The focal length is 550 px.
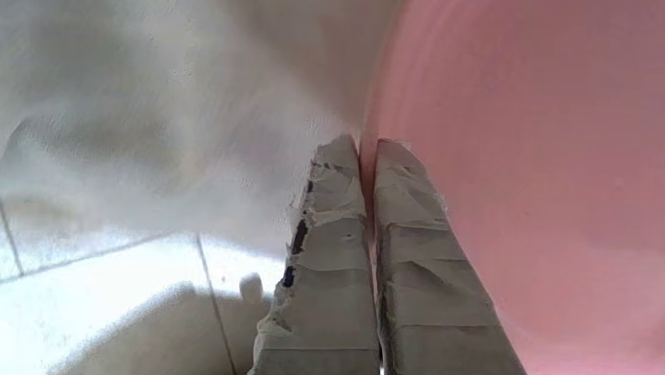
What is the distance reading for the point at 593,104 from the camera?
0.632 ft

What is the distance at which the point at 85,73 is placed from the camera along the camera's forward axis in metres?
0.143

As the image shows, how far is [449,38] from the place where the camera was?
166 millimetres

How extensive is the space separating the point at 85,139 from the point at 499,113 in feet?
0.420

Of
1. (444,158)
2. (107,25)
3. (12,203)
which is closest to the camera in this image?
(107,25)

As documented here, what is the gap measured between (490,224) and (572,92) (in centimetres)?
5.4

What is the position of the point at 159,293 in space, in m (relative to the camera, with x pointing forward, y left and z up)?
(0.611, 0.196, -0.120)

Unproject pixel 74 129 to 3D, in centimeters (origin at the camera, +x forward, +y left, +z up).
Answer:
(14.8, 7.1, 1.6)

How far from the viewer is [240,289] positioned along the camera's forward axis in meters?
0.642

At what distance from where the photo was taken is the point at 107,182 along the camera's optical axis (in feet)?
0.502

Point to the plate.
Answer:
(620, 175)

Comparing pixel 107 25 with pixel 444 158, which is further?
pixel 444 158

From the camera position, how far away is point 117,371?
0.603m

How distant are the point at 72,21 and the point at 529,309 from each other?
172 mm

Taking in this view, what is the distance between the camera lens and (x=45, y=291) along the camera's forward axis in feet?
1.874

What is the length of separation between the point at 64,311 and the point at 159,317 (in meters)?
0.101

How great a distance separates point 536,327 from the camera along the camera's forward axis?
19.7 centimetres

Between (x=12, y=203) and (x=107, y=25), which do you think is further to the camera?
(x=12, y=203)
